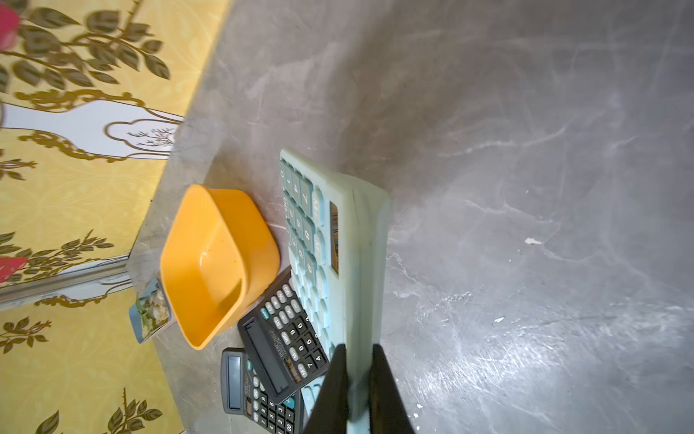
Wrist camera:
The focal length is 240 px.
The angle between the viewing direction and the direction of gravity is 35°.
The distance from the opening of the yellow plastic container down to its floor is 6.6 centimetres.
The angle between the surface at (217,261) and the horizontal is 5°.
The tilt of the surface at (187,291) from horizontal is 72°.
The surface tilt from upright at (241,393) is 73°.
